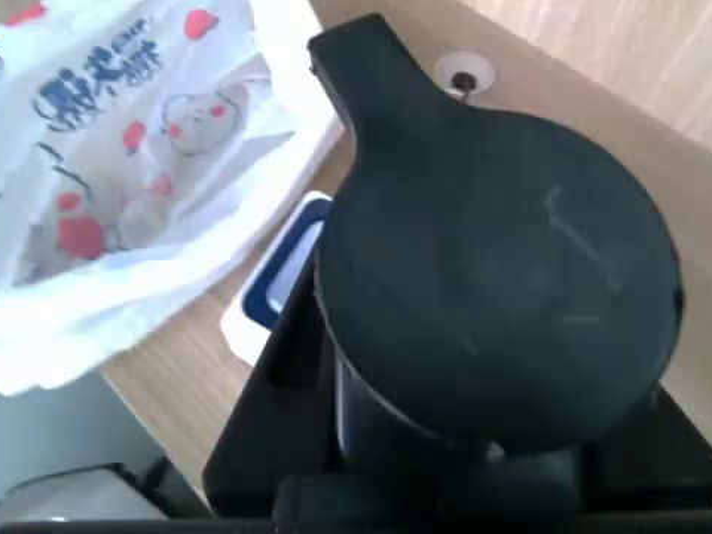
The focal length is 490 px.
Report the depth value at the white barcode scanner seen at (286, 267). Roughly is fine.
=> 31 cm
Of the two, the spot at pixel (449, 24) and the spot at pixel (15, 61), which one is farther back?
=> the spot at pixel (449, 24)
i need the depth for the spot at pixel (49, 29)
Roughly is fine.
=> 33 cm
